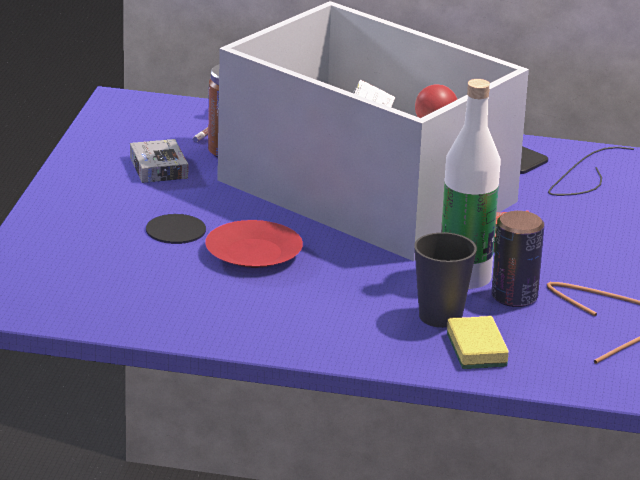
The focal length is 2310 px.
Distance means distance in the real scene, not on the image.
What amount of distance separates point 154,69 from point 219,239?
0.759 meters

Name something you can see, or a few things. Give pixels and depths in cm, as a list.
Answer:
- coaster [175, 228]: 339.7 cm
- plate [254, 243]: 336.4 cm

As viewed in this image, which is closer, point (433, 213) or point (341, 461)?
point (433, 213)

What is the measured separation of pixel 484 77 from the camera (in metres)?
3.463

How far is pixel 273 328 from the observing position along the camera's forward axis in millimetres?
3156

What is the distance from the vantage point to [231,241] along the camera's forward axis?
11.035ft

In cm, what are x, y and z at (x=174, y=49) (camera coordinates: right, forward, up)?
(-25.2, 401.2, 33.1)

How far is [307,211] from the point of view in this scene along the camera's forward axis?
11.308 feet

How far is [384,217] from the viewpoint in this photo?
131.83 inches

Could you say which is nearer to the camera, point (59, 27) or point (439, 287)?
point (439, 287)

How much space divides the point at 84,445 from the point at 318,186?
49.18 inches

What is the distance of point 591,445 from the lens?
165.96 inches

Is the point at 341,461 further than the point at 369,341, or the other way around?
the point at 341,461

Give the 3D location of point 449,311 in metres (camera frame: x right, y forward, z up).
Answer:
(0.177, 3.160, -0.098)

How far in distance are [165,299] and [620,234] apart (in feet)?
2.308

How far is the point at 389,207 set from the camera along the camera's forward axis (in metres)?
3.335

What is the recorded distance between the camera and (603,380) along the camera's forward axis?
3065mm

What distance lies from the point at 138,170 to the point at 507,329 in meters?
0.692
